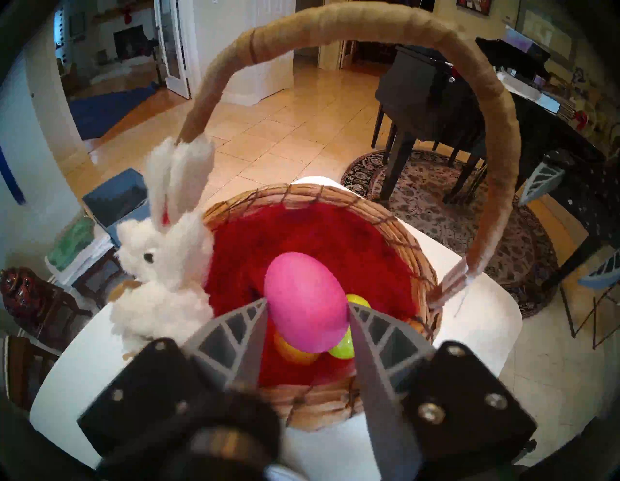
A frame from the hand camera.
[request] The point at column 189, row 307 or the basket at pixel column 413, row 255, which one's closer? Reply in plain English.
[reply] The point at column 189, row 307 is in front.
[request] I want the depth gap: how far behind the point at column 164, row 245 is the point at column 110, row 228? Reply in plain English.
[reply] Just about 0.817 meters.
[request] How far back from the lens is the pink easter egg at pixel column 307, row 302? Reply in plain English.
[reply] I'd say 0.115 meters.
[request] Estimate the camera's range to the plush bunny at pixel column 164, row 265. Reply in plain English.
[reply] It's 0.124 meters away.
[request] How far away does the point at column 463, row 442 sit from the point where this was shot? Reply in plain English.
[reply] 0.041 meters, roughly.
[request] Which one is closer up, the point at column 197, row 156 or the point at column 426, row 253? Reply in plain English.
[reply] the point at column 197, row 156
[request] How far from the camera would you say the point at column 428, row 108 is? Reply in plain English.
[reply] About 0.954 meters from the camera.
